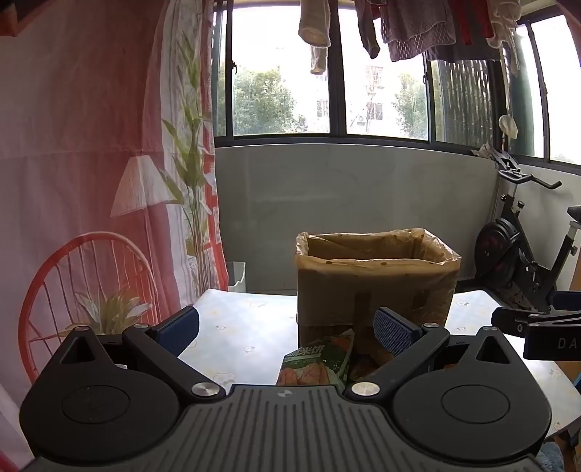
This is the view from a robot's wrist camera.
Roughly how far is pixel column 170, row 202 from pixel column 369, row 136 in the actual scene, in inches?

~59.7 in

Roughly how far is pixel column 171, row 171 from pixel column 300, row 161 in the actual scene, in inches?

~43.4 in

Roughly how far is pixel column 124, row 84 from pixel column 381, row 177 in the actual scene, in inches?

~62.7 in

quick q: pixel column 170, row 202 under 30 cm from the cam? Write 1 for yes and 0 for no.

0

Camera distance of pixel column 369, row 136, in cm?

~172.5 cm

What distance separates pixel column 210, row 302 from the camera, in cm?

~78.0 cm

